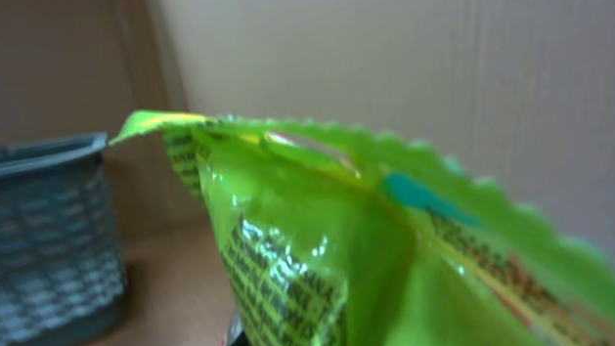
depth margin the spot at (183, 239) over the spot at (54, 151):
0.145 meters
depth margin the spot at (53, 325) over the spot at (572, 191):
0.289 meters
depth margin the basket located at (54, 240) over the spot at (549, 91):
0.265 meters
depth margin the spot at (216, 285) over the spot at (10, 235):
0.170 meters
distance from the spot at (572, 191) to the spot at (54, 151):
0.747 meters
direct distance the basket located at (54, 240)–the spot at (549, 91):
0.539 meters
straight-line distance the spot at (53, 325) to the spot at (10, 235):
0.150 meters
